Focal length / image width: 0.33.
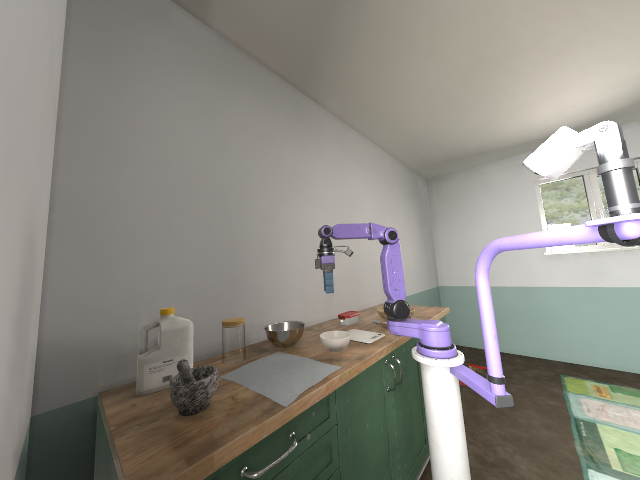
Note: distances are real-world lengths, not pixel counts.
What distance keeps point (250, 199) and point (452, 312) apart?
11.972 ft

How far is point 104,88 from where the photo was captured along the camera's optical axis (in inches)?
36.98

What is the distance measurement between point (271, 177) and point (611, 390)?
3624 millimetres

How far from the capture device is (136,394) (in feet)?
2.583

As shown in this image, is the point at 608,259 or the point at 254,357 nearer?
the point at 254,357

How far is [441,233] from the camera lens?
3.809 metres

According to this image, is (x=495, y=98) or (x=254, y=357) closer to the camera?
(x=254, y=357)

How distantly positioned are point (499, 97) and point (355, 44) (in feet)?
4.820

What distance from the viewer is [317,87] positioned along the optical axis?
180.4 cm

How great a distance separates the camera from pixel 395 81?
1.790 m

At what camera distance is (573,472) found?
4.539 feet

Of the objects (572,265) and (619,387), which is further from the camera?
(572,265)

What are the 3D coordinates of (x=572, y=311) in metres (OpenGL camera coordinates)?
(3.043, -0.862, -2.785)

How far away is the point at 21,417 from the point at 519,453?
246.7 cm

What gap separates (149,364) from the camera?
0.786 metres

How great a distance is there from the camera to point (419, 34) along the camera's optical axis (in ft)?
4.701

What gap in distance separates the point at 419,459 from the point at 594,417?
1708 mm

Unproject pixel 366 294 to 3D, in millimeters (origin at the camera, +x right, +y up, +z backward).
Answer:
(437, -512, -2172)

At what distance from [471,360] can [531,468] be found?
1.719 metres

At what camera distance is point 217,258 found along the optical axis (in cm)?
118.9

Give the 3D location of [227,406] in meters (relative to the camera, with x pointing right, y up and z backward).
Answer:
(-0.274, -0.493, -0.684)

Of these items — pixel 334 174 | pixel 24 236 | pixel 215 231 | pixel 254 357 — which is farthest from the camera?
pixel 334 174

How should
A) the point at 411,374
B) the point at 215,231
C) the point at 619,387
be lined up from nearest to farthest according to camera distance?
1. the point at 215,231
2. the point at 411,374
3. the point at 619,387
